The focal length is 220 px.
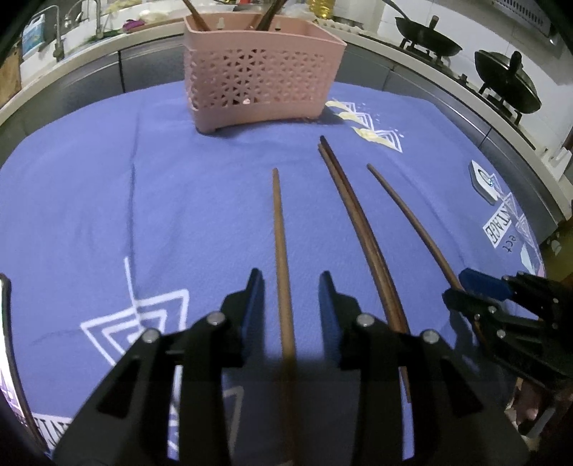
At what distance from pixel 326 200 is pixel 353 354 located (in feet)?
0.405

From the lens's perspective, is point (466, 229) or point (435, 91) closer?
point (466, 229)

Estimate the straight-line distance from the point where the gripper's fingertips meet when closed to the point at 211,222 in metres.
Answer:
0.066

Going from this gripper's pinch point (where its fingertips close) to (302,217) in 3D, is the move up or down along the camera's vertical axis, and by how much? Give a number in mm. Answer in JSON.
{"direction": "up", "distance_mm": 41}

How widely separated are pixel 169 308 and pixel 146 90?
358 millimetres

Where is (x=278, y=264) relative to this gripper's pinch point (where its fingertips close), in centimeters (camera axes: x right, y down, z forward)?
(-0.7, -1.2, 0.5)

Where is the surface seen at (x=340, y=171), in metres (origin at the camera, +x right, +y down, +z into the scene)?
(0.046, -0.051, 0.194)

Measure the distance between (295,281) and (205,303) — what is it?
5.5cm

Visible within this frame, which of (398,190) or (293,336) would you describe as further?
(398,190)

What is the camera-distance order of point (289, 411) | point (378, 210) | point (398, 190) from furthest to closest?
point (398, 190) > point (378, 210) > point (289, 411)

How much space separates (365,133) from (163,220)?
24.9cm

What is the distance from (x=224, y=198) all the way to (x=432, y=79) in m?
0.686

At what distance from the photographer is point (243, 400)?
0.290ft

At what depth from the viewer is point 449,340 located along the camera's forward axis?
0.124 metres

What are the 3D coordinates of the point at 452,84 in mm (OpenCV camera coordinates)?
(462, -407, 401)

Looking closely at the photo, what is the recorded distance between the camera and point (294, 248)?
0.144 metres

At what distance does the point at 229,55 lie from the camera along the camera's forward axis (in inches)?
5.42

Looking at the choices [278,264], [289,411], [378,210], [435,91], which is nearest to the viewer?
[289,411]

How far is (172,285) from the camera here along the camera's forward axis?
11.3 centimetres

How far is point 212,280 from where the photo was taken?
0.396 feet

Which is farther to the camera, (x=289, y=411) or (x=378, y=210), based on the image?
(x=378, y=210)

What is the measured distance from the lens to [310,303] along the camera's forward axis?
12.6 cm

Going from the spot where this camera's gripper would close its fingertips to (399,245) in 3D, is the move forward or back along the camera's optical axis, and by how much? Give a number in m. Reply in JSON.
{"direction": "forward", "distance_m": 0.033}

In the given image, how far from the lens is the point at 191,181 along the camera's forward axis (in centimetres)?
15.7

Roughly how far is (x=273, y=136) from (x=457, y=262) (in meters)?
0.221

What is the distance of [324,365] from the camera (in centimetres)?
10.7

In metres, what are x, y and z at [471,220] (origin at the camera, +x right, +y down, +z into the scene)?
(0.232, -0.008, 0.212)
